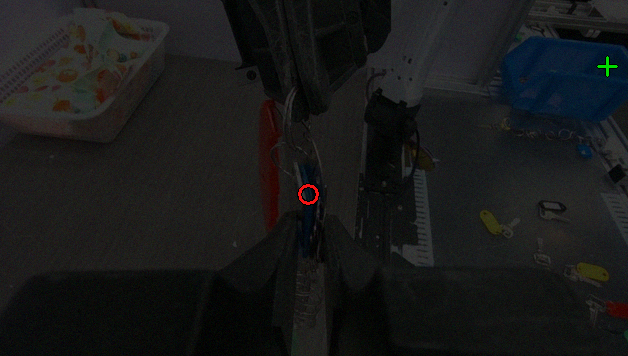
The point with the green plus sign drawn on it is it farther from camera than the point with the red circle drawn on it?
Yes
